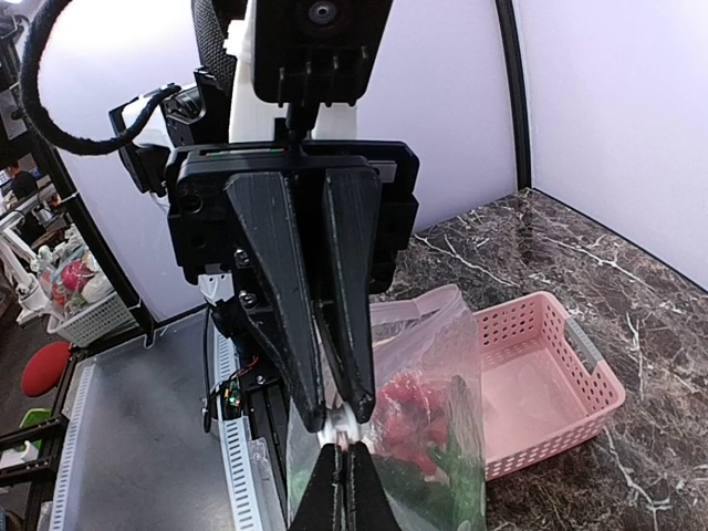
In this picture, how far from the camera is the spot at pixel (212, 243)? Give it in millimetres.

145 mm.

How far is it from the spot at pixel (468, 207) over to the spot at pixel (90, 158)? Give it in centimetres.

87.5 cm.

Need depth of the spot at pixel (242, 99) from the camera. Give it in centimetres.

12.9 cm.

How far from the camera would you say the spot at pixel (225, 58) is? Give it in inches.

6.7 in.

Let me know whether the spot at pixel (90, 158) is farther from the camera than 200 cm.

No.

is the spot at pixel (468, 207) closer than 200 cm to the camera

Yes.

